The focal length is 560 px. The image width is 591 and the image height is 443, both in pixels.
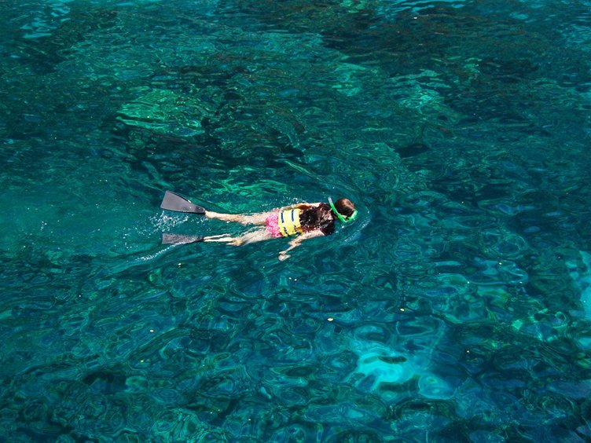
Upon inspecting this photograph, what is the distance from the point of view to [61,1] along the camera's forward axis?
49.0 ft

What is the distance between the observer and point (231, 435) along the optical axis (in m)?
4.95

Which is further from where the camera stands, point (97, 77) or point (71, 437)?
point (97, 77)

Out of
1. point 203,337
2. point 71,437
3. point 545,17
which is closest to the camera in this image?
point 71,437

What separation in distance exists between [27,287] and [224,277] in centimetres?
222

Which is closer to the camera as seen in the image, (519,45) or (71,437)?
(71,437)

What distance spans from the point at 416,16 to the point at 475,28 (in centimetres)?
151

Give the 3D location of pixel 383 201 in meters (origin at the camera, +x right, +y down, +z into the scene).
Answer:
(1.24, -0.28, 7.87)

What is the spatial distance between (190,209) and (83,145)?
9.06ft

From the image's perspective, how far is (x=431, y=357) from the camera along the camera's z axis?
5689 millimetres

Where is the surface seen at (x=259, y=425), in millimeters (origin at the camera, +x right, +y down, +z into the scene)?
(-321, 1830, 5036)

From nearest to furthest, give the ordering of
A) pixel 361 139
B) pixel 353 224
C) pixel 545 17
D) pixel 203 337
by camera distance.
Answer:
pixel 203 337 → pixel 353 224 → pixel 361 139 → pixel 545 17

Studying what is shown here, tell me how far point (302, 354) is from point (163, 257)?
224 centimetres

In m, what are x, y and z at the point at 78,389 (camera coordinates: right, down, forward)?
(-2.04, 1.58, 5.28)

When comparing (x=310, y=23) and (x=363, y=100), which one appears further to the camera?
(x=310, y=23)

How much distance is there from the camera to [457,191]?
7.98 meters

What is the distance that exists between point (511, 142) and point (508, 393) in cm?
479

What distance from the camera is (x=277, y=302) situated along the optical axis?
20.7ft

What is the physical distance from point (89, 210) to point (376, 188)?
13.1 feet

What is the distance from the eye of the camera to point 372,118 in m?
9.62

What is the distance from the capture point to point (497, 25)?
499 inches

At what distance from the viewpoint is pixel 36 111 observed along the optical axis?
31.8 ft

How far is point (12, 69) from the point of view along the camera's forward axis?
11.1m
